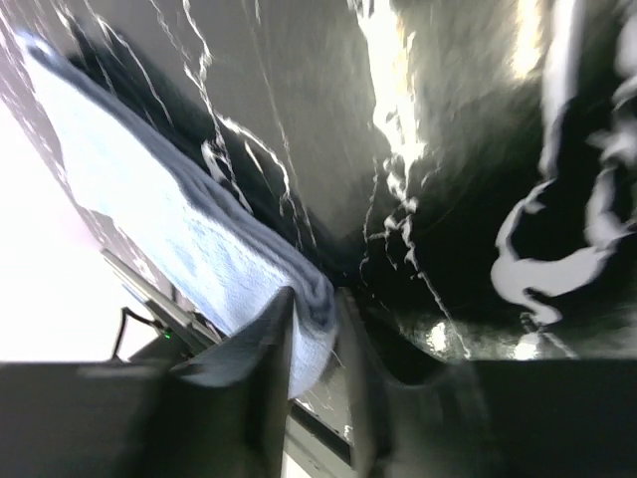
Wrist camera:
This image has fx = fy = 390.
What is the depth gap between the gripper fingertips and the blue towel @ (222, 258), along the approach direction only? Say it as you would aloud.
Twenty-six millimetres.
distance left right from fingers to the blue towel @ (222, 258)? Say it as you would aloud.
Left: forty-three millimetres.
